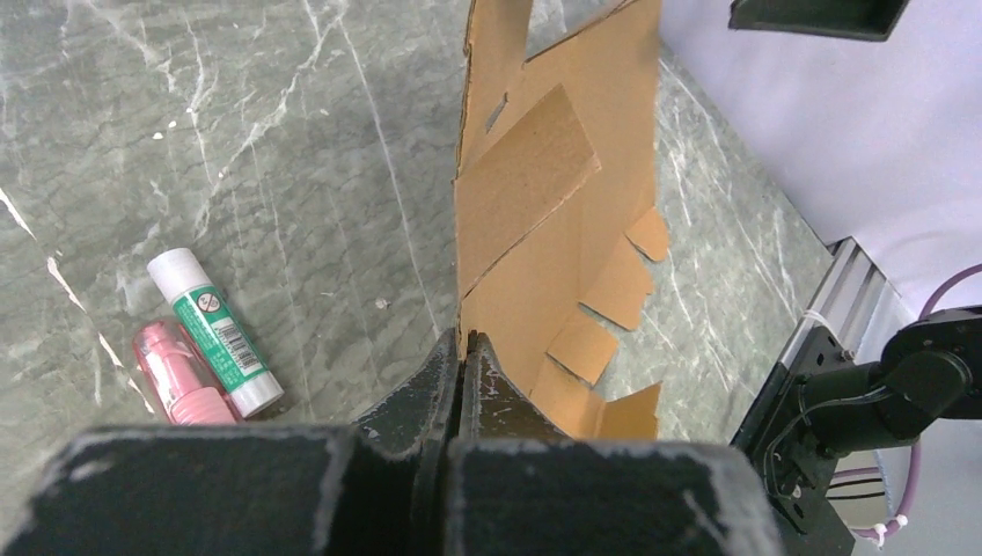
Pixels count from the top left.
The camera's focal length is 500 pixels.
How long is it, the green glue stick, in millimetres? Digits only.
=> 83
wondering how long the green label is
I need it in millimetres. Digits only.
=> 47
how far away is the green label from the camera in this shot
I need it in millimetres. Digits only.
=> 218
